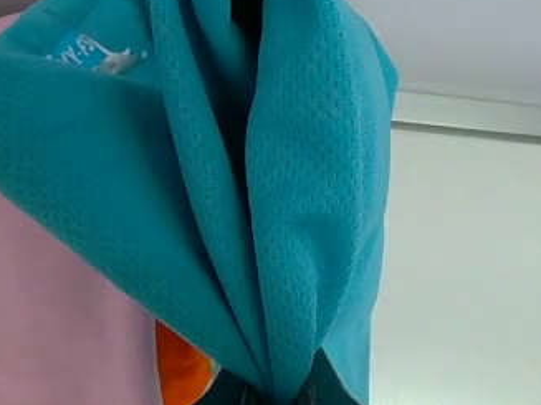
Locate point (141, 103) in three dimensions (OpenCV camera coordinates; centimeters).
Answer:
(-2.4, -1.8, 12.3)

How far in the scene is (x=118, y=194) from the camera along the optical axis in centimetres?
11.6

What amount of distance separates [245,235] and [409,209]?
312 mm

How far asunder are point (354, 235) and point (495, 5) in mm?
261

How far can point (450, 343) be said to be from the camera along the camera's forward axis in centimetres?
39.6

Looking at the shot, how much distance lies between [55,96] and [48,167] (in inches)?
0.50

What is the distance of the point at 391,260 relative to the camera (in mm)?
404

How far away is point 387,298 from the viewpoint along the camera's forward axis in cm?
39.7

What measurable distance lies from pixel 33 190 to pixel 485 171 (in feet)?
1.18

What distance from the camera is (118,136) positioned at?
119 millimetres

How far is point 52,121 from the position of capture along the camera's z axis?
116 mm

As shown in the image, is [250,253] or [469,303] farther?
[469,303]

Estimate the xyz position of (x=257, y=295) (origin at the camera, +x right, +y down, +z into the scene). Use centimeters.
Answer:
(-0.2, 1.6, 11.4)

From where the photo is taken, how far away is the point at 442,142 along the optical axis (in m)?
0.43

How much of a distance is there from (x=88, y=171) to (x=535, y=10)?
293 millimetres

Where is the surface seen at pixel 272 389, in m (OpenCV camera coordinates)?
(0.000, 0.032, 0.109)

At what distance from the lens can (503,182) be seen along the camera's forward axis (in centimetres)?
42.6

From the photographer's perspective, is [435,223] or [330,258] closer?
[330,258]

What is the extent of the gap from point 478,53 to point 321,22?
0.29 meters

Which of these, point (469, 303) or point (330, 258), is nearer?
point (330, 258)

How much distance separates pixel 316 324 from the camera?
0.380ft
